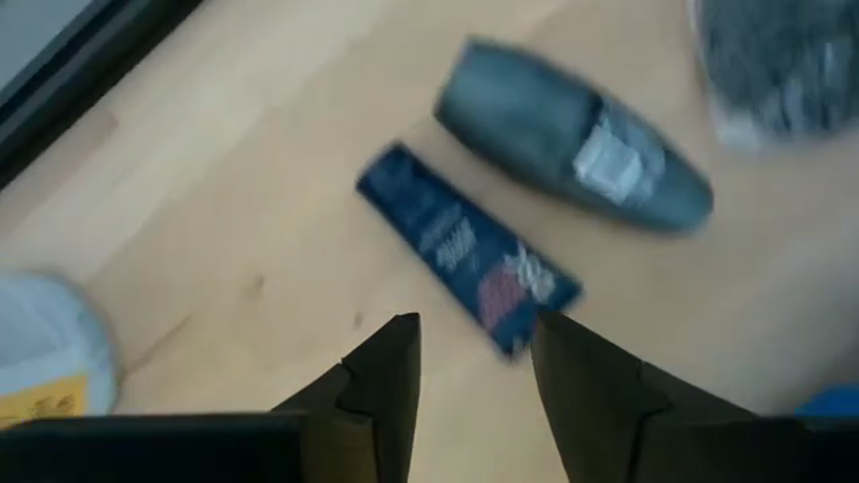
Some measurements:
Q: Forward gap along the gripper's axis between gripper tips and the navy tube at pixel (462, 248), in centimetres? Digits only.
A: 6.7
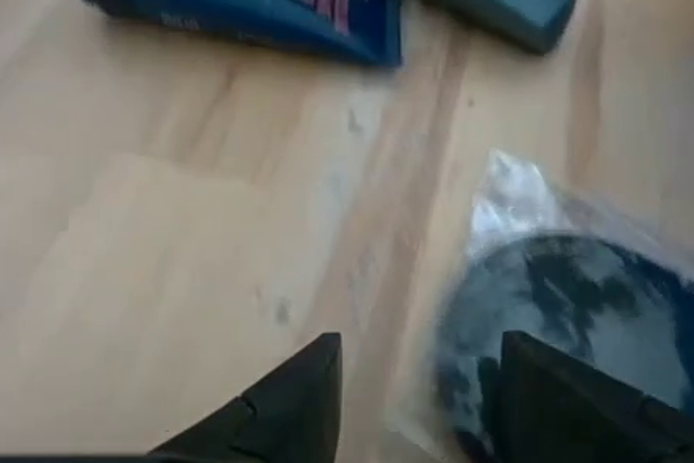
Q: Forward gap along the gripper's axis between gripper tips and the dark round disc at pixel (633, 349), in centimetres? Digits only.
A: 1.8
